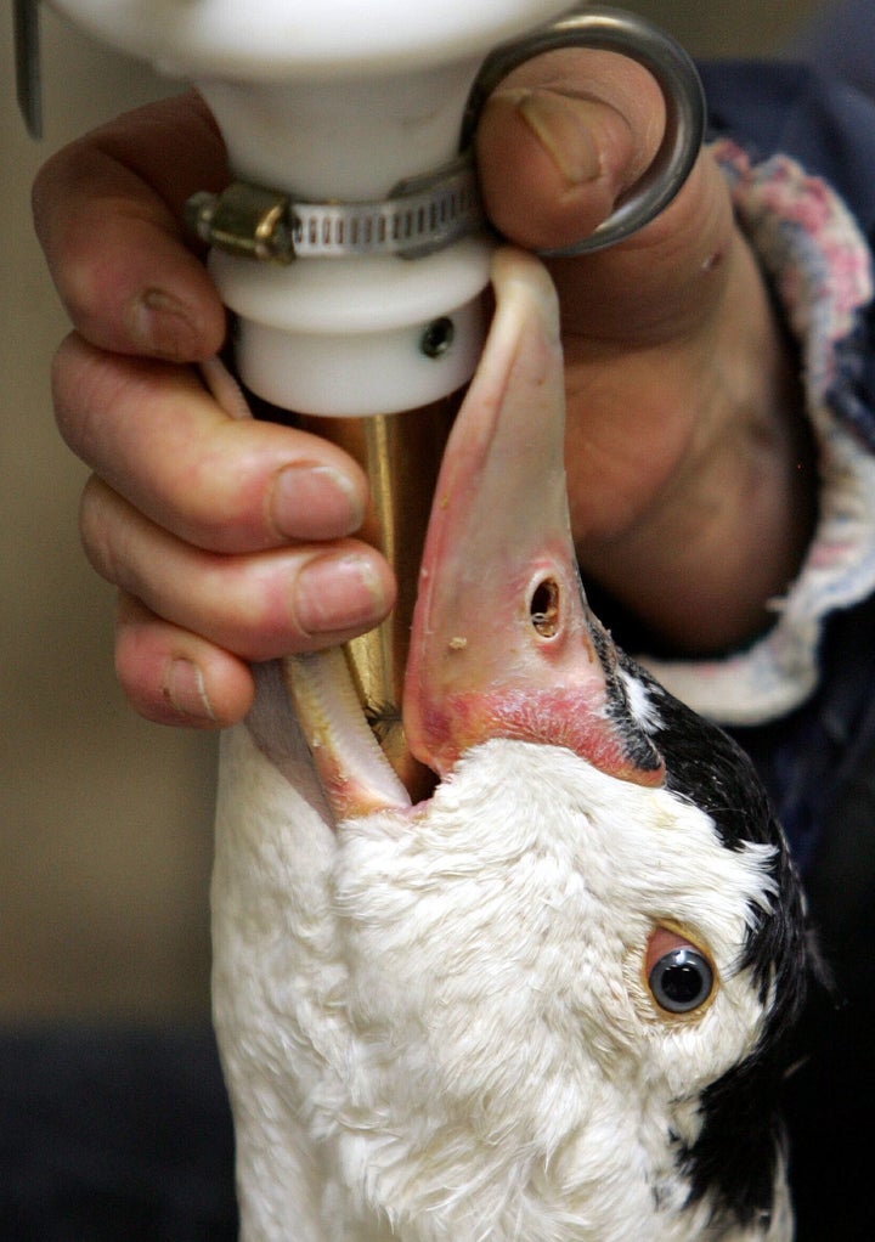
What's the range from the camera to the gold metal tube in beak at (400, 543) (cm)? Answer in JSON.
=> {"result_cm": 29.0}
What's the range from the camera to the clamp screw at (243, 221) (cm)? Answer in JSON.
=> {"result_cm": 24.4}
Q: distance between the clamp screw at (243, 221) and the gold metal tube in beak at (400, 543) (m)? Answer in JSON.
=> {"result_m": 0.059}
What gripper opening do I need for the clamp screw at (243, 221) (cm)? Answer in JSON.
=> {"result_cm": 0.8}
